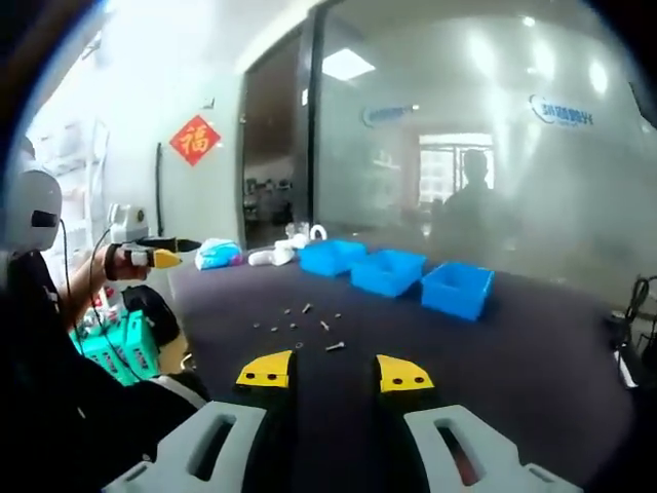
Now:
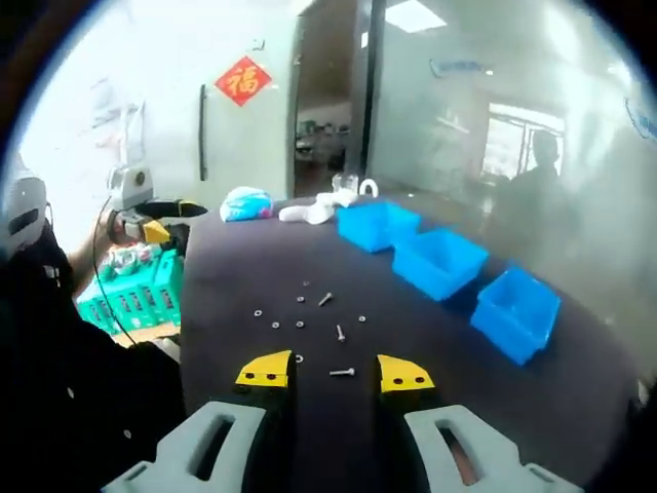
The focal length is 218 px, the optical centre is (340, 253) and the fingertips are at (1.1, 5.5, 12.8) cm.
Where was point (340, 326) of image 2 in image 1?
[323, 322]
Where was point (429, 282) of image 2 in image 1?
[384, 286]
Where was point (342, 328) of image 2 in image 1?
[325, 322]
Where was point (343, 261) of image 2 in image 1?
[311, 286]
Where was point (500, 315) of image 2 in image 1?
[442, 288]
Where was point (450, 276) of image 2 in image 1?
[398, 276]
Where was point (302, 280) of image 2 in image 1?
[282, 307]
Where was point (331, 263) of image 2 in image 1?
[302, 288]
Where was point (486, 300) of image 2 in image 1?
[428, 282]
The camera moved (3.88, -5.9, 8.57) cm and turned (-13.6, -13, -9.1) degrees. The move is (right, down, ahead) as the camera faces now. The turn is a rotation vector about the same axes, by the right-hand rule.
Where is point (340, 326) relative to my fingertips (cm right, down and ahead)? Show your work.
In image 1: (323, 322)
Lens distortion: small
Corrected for the turn = (323, 322) rotated by (13.6, 13, 9.1) degrees = (366, 269)
Disparity in y = 269 - 326 = -57 px
Pixels from centre = 269 - 253 = 16 px
Depth = (focal length × move down - pixels from centre × move ahead) / disparity = (218 × (-5.9) - 16 × 8.57) / (-57) = (-1286.2 - 137.12) / (-57) = -1423.32 / (-57) = 25.0 cm
Right of the camera ≈ 0.0 cm
Down from the camera ≈ 8.7 cm
From the fingertips = (right, down, depth) - fingertips = (0.0, 8.7, 25.0) - (1.1, 5.5, 12.8) = (-1.1, 3.2, 12.2) cm
Is that point where the fingertips would close? no
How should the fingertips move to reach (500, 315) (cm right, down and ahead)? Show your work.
In image 1: (442, 288)
Lens distortion: too large to triangulate
Depth ≈ 21.3 cm
Right of the camera ≈ 20.2 cm
Down from the camera ≈ 7.9 cm
From the fingertips = (right, down, depth) - fingertips = (20.2, 7.9, 21.3) - (1.1, 5.5, 12.8) = (19.1, 2.4, 8.5) cm
Is that point where the fingertips would close? no
